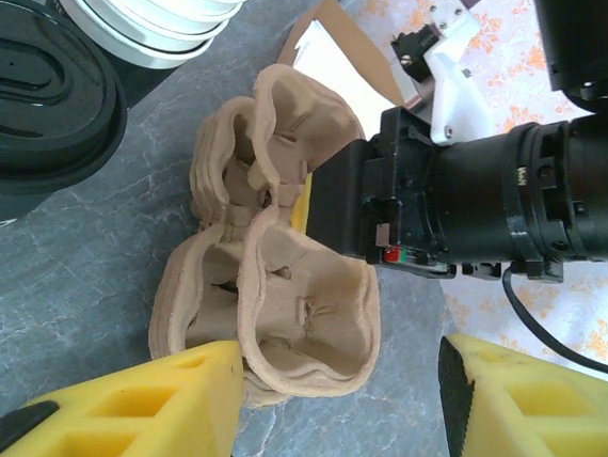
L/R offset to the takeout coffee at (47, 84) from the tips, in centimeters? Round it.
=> left: 12 cm
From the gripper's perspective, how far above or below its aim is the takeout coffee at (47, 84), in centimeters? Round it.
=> up: 4 cm
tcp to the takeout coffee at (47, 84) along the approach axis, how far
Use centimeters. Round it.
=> 10 cm
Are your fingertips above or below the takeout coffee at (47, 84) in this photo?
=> below
